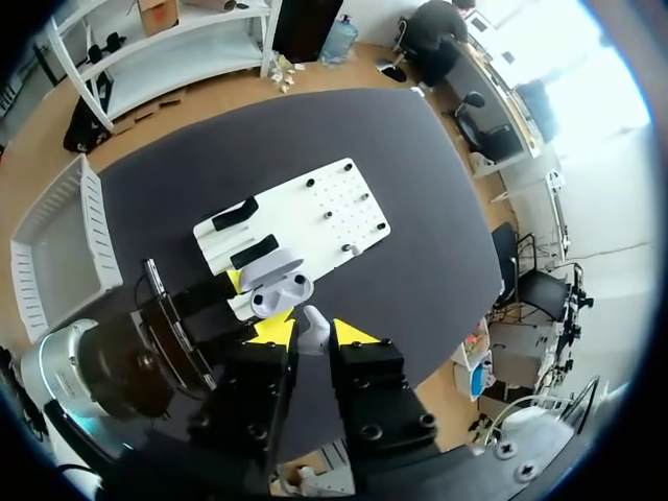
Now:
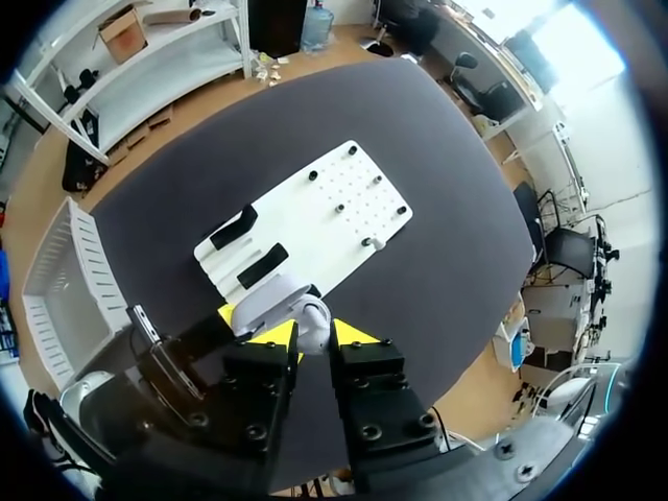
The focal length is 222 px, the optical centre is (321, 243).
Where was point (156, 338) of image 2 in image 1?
[162, 290]
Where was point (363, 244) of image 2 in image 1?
[343, 249]
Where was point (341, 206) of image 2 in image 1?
[330, 213]
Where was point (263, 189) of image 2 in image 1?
[265, 186]
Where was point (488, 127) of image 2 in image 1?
[483, 166]
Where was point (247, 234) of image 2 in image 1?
[246, 222]
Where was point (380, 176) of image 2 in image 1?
[367, 194]
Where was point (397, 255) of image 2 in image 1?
[372, 264]
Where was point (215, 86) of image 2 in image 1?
[230, 78]
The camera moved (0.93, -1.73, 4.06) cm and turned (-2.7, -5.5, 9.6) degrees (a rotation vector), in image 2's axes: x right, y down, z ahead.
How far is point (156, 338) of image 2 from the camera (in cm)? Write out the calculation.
Same point in image 1: (162, 290)
Lens distortion: too large to triangulate
Depth ≈ 11.1 cm
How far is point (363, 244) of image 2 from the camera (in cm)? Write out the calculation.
Same point in image 1: (343, 249)
Lens distortion: small
Corrected for the turn = (343, 249) rotated by (2.7, 5.5, -9.6) degrees = (365, 233)
Shift in y = 233 − 244 = -11 px
Pixels from centre = 233 − 243 = -10 px
Depth = (focal length × move down − pixels from centre × move ahead) ÷ shift = (222 × (-1.73) − (-10) × 4.06) ÷ (-11) = (-384.06 − (-40.6)) ÷ (-11) = -343.46 ÷ (-11) = 31.2 cm
